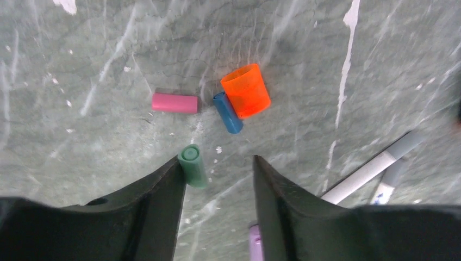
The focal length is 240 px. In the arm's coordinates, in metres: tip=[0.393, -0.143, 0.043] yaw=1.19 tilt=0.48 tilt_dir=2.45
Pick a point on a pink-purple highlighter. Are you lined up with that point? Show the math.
Pink-purple highlighter: pixel (167, 103)
Where the gripper would land: (214, 134)
Gap right in the image ≈ -0.033 m
Gap up in the image ≈ 0.030 m
Image right, in the arm's axes = (cos(yaw), sin(yaw)) = (cos(1.19), sin(1.19)) = (0.372, 0.928)
Image up, in the arm's axes = (-sin(yaw), cos(yaw)) = (-0.928, 0.372)
Move = gap right · image right + gap up · image up = -0.033 · (0.372, 0.928) + 0.030 · (-0.928, 0.372) = (-0.040, -0.019) m
Target = tip + move = (0.393, -0.143) + (-0.040, -0.019) = (0.353, -0.162) m
Distance to move = √((-0.040)² + (-0.019)²) = 0.044 m
Lined up (within 0.02 m)? 0.044 ≥ 0.02, so no
